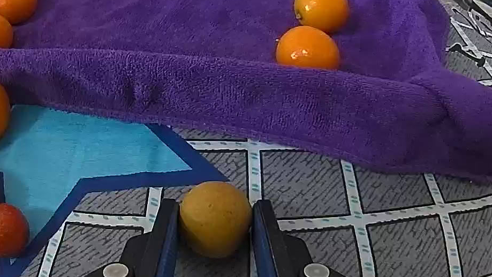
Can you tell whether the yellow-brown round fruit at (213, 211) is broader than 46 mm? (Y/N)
N
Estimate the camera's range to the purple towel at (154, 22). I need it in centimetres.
around 21.4 cm
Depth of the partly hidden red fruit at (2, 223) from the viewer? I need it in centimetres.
around 10.9 cm
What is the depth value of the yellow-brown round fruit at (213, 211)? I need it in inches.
around 4.2 in
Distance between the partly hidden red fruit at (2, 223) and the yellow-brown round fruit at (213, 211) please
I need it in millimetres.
around 86 mm
